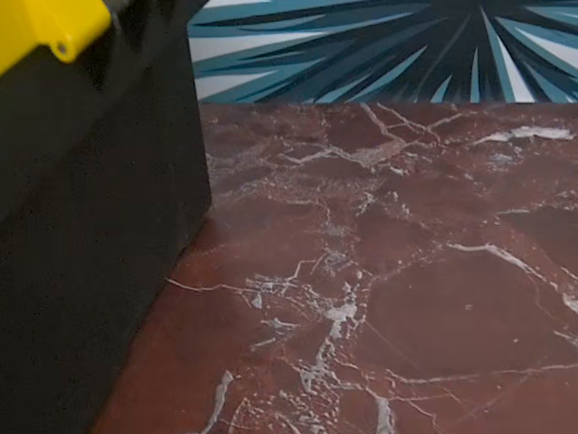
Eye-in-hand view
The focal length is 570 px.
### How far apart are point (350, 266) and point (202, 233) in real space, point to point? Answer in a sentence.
Measured point to point, point (350, 266) and point (202, 233) are 85 millimetres apart.

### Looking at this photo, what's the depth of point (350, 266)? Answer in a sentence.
The range from the camera to point (350, 266) is 281 millimetres.

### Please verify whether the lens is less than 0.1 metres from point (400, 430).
No

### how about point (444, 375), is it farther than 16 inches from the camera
No

